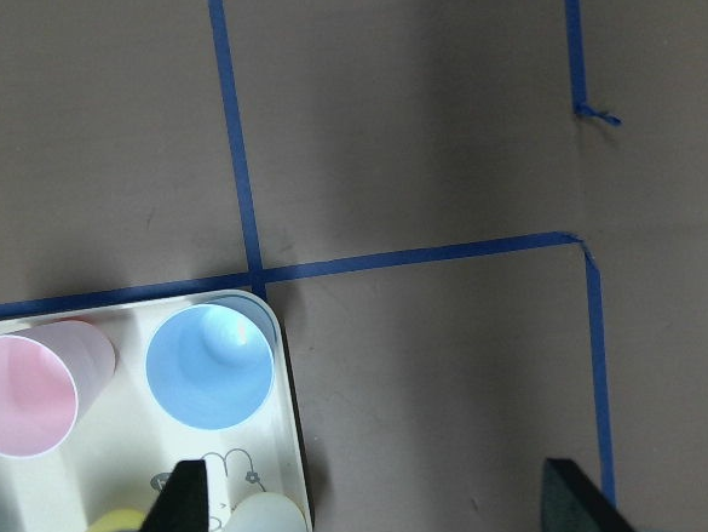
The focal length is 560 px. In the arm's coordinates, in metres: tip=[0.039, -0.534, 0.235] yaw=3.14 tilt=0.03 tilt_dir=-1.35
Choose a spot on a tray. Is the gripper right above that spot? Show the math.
Tray: pixel (120, 453)
Spot straight below the gripper: (359, 321)
Error right in the picture ≈ -0.182 m
Error up in the picture ≈ -0.098 m
Picture right, in the arm's axes = (cos(yaw), sin(yaw)) = (cos(3.14), sin(3.14)) = (-1.000, 0.002)
Picture up, in the arm's axes = (-sin(yaw), cos(yaw)) = (-0.002, -1.000)
Move = error right * picture right + error up * picture up = -0.182 * (-1.000, 0.002) + (-0.098) * (-0.002, -1.000) = (0.182, 0.098) m
New position = tip + move = (0.039, -0.534) + (0.182, 0.098) = (0.221, -0.436) m
Distance to move = sqrt(0.182^2 + 0.098^2) = 0.207 m
Lined up (within 0.02 m)? 0.207 >= 0.02, so no
